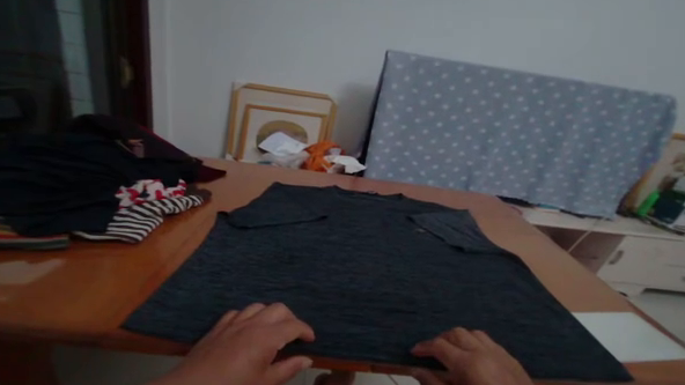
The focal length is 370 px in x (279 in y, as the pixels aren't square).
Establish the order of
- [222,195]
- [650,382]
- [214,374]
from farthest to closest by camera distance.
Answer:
[222,195] → [650,382] → [214,374]

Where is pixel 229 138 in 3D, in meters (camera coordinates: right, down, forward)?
(-0.562, -0.359, 1.851)

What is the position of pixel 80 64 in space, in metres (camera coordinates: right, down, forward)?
(-1.008, -0.654, 1.441)

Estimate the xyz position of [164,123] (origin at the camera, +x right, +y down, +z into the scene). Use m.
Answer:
(-0.836, -0.430, 1.748)

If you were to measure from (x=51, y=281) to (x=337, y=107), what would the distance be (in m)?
1.494

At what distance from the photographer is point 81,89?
1475 mm

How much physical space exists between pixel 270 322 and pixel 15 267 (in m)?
0.386

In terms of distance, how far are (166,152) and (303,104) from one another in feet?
3.733

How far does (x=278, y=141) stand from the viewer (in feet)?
5.774

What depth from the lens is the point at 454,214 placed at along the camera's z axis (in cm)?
89.0

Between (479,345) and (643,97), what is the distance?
5.999ft

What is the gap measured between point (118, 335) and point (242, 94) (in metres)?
1.590

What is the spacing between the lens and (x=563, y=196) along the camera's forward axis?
1.837m

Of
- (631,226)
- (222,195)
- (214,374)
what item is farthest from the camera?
(631,226)

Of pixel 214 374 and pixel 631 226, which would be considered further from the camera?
pixel 631 226

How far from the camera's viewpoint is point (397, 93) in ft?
4.905

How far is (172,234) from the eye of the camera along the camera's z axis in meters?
0.607

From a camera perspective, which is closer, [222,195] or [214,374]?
[214,374]

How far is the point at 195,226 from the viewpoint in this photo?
64.6cm

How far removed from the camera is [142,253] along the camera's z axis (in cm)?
54.3

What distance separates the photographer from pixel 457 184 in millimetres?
1738

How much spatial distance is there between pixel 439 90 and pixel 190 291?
54.71 inches
